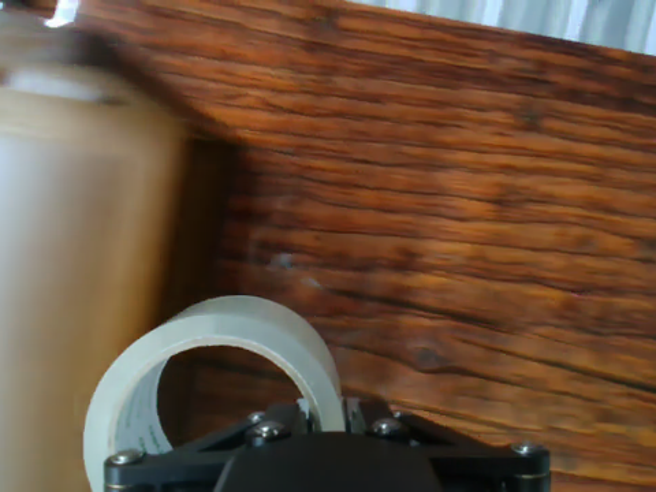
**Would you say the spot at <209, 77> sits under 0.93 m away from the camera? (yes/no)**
yes

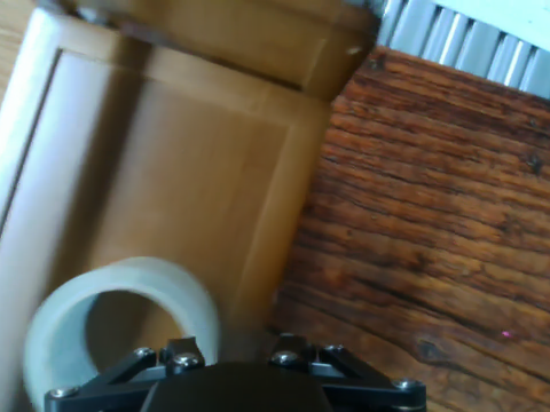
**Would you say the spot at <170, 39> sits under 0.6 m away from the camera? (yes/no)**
yes

